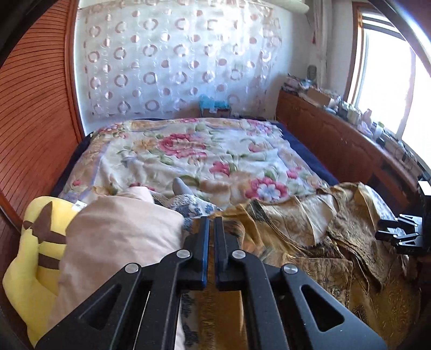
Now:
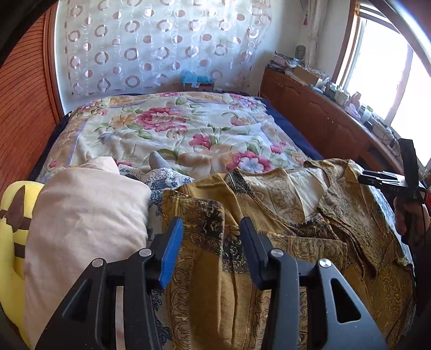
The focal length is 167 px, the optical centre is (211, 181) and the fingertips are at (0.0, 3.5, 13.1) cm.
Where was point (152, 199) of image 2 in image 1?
[185, 226]
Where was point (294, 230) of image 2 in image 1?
[305, 251]
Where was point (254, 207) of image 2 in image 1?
[271, 233]
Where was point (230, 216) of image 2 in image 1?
[251, 240]
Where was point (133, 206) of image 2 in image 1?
[171, 232]
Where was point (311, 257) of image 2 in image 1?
[319, 274]
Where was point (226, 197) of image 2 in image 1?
[247, 225]
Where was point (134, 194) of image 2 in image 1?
[170, 222]
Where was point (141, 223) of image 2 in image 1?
[178, 246]
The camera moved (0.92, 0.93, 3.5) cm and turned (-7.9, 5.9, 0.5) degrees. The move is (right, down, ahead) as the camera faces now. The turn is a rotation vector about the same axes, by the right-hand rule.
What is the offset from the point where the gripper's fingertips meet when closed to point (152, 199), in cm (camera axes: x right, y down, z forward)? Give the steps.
In image 1: (185, 226)
Lens distortion: too large to triangulate
Depth ~ 17.2 cm
Right of the camera ~ -6.3 cm
Down from the camera ~ 2.0 cm
From the fingertips = (right, down, depth) - fingertips = (-6.3, 2.0, 17.2) - (0.0, 3.5, 13.1) = (-6.3, -1.5, 4.1) cm
Would the fingertips close on that exact spot? no
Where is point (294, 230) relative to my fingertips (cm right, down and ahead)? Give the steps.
In image 1: (305, 251)
Lens distortion: too large to triangulate
Depth ~ 17.3 cm
Right of the camera ~ 9.8 cm
Down from the camera ~ 5.8 cm
From the fingertips = (right, down, depth) - fingertips = (9.8, 5.8, 17.3) - (0.0, 3.5, 13.1) = (9.8, 2.3, 4.2) cm
Would the fingertips close on that exact spot? no
